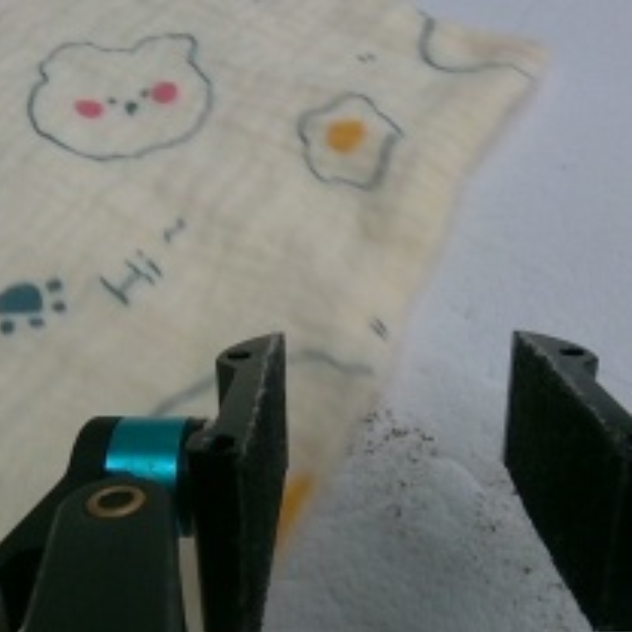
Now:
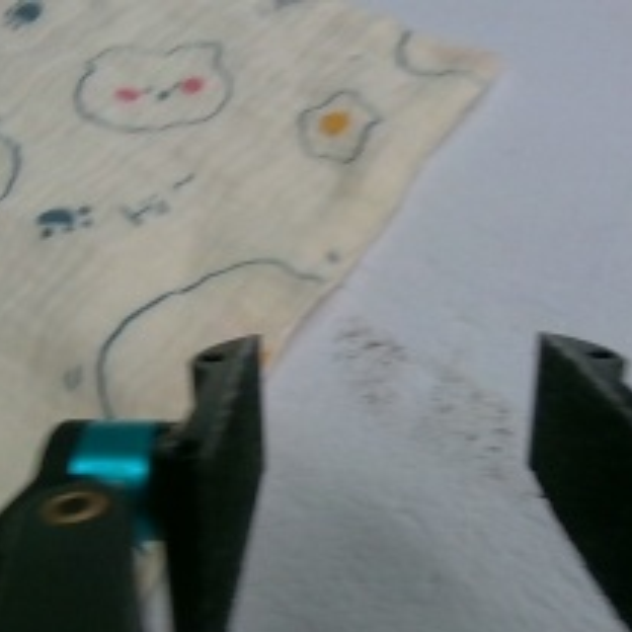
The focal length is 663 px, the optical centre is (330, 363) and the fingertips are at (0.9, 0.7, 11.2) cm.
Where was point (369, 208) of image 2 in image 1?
[407, 252]
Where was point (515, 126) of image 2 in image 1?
[568, 134]
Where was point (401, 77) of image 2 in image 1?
[425, 75]
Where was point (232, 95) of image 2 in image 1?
[213, 103]
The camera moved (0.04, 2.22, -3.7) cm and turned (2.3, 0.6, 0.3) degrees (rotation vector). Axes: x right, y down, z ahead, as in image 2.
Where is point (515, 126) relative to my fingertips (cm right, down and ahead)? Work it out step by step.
Same point in image 1: (568, 134)
Lens distortion: small
Corrected for the turn = (568, 134) rotated by (-2.3, -0.6, -0.3) degrees = (556, 163)
Parallax in x = 556 - 515 = 41 px
Pixels from centre = 556 - 330 = 226 px
Depth = (focal length × move right - pixels from centre × move ahead) / parallax = (663 × 0.04 - 226 × (-3.7)) / 41 = (26.52 - (-836.2)) / 41 = 862.72 / 41 = 21.0 cm
Right of the camera = (x - centre x) × depth / focal length = (515 - 330) × 21.0 / 663 = 5.9 cm
Down from the camera = (y - centre y) × depth / focal length = (126 - 363) × 21.0 / 663 = -7.5 cm
Offset = (right, down, depth) - fingertips = (5.9, -7.5, 21.0) - (0.9, 0.7, 11.2) = (5.0, -8.2, 9.8) cm
Between the fingers? no
